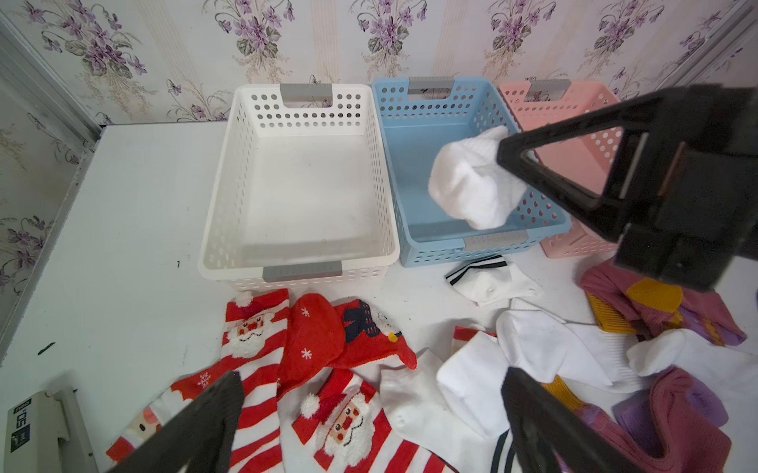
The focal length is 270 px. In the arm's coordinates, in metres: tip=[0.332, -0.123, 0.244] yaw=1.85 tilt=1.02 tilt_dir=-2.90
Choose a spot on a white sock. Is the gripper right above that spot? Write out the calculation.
White sock: at (422, 419)
Going straight down, the gripper lands at: (361, 399)
Gap right in the image ~ 0.064 m
Gap up in the image ~ -0.017 m
Image right, in the arm's axes = (cos(yaw), sin(yaw)) = (cos(1.85), sin(1.85)) = (-0.276, 0.961)
Image up, in the arm's axes = (-sin(yaw), cos(yaw)) = (-0.961, -0.276)
Move = gap right * image right + gap up * image up = 0.064 * (-0.276, 0.961) + (-0.017) * (-0.961, -0.276) = (-0.001, 0.066) m
Target = tip + move = (0.332, -0.123) + (-0.001, 0.066) = (0.331, -0.057) m
Length of the move = sqrt((-0.001)**2 + 0.066**2) = 0.066 m
Lined up (within 0.02 m)? 0.066 >= 0.02, so no
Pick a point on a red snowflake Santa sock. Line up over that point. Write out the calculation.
Red snowflake Santa sock: at (256, 316)
Going straight down, the gripper lands at: (361, 399)
Gap right in the image ~ -0.125 m
Gap up in the image ~ 0.079 m
Image right, in the arm's axes = (cos(yaw), sin(yaw)) = (cos(1.85), sin(1.85)) = (-0.276, 0.961)
Image up, in the arm's axes = (-sin(yaw), cos(yaw)) = (-0.961, -0.276)
Move = gap right * image right + gap up * image up = -0.125 * (-0.276, 0.961) + 0.079 * (-0.961, -0.276) = (-0.041, -0.142) m
Target = tip + move = (0.332, -0.123) + (-0.041, -0.142) = (0.291, -0.265) m
Length of the move = sqrt((-0.041)**2 + (-0.142)**2) = 0.148 m
Lined up already (within 0.02 m)? 0.148 >= 0.02, so no
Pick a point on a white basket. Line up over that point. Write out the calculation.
White basket: at (301, 222)
Going straight down, the gripper lands at: (361, 399)
Gap right in the image ~ -0.093 m
Gap up in the image ~ 0.211 m
Image right, in the arm's axes = (cos(yaw), sin(yaw)) = (cos(1.85), sin(1.85)) = (-0.276, 0.961)
Image up, in the arm's axes = (-sin(yaw), cos(yaw)) = (-0.961, -0.276)
Move = gap right * image right + gap up * image up = -0.093 * (-0.276, 0.961) + 0.211 * (-0.961, -0.276) = (-0.177, -0.148) m
Target = tip + move = (0.332, -0.123) + (-0.177, -0.148) = (0.155, -0.271) m
Length of the move = sqrt((-0.177)**2 + (-0.148)**2) = 0.231 m
Lined up already (within 0.02 m)? 0.231 >= 0.02, so no
